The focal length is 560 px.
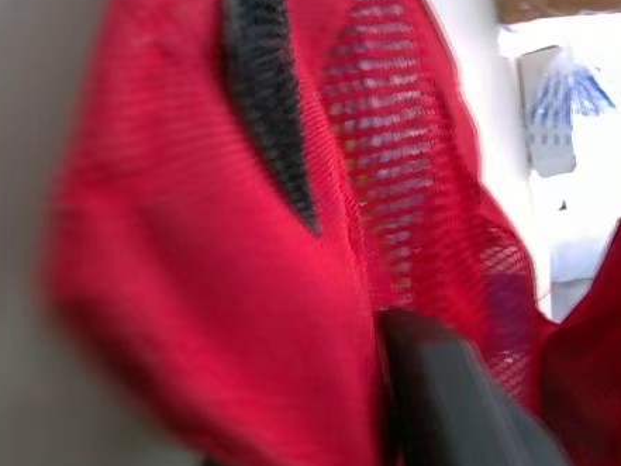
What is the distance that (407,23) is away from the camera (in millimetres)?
140

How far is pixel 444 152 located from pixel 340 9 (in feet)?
0.15

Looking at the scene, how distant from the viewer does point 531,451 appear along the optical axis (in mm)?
60

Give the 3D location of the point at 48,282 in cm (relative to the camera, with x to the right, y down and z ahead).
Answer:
(-3.3, 0.6, 6.9)

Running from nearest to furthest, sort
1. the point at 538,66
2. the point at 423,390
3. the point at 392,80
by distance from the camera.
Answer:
the point at 423,390 → the point at 392,80 → the point at 538,66

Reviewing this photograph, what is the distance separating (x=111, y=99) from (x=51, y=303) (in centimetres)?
2.7

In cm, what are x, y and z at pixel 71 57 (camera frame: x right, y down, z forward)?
(-3.2, -2.3, 7.4)

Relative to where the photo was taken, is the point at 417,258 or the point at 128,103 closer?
the point at 128,103

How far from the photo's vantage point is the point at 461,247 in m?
0.15

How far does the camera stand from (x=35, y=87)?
0.238 ft

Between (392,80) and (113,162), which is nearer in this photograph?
(113,162)

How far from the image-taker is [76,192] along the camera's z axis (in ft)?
0.23

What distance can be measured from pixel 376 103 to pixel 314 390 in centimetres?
8.3

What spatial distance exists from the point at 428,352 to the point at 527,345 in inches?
4.66

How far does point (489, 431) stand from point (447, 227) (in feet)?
0.30

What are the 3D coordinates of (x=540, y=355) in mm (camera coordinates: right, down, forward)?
(74, 40, 178)

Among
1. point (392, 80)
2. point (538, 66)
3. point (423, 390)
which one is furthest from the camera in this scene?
point (538, 66)

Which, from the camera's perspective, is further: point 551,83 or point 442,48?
point 551,83

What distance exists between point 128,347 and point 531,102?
1.900 feet

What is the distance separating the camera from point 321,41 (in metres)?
0.12

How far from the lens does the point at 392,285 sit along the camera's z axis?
13.1 centimetres

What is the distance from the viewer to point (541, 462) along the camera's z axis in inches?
2.34

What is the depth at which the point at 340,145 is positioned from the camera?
12.2 cm
